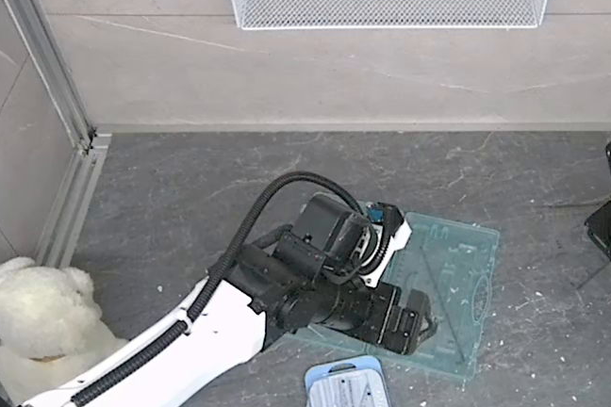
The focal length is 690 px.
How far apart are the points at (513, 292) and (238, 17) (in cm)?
55.9
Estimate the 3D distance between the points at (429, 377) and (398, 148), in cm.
42.7
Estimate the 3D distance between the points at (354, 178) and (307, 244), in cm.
53.3
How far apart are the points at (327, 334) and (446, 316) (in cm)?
17.2
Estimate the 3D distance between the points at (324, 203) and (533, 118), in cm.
73.9
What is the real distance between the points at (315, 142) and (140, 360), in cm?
76.2
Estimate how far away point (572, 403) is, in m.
0.916
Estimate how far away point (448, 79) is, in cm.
118.8
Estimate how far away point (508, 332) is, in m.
0.980
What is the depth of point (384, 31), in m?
1.118
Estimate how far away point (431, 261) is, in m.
1.047
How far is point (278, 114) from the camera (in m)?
1.255
